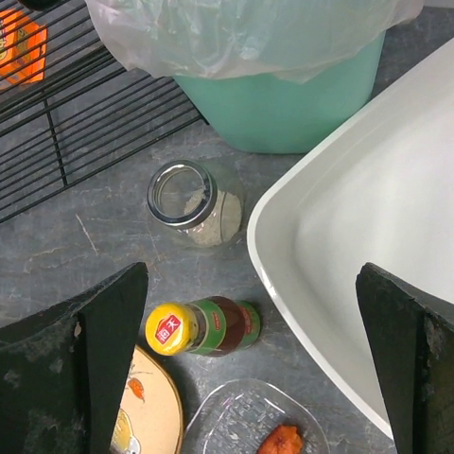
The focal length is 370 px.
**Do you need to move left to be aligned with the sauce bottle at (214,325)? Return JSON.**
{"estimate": true}

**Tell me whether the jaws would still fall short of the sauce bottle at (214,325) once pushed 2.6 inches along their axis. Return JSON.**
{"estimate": false}

